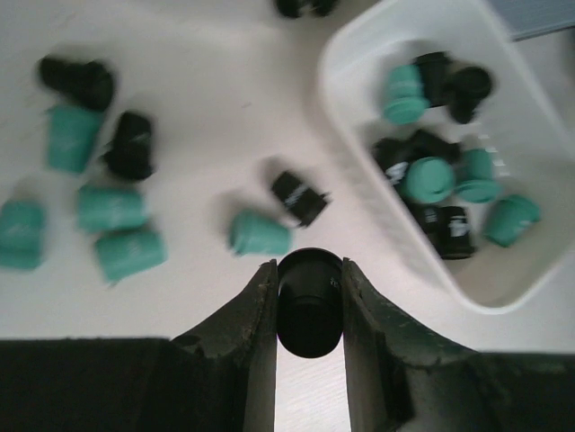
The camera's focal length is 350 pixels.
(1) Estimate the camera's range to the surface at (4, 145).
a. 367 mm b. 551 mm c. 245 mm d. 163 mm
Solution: c. 245 mm
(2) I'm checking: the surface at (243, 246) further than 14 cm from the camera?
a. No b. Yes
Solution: b. Yes
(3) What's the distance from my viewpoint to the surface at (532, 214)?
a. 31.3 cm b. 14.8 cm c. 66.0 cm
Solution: a. 31.3 cm
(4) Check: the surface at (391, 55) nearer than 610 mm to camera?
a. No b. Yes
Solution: b. Yes
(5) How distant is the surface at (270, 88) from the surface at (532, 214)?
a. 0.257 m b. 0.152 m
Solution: a. 0.257 m
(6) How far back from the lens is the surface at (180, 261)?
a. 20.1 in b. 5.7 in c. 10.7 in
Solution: c. 10.7 in
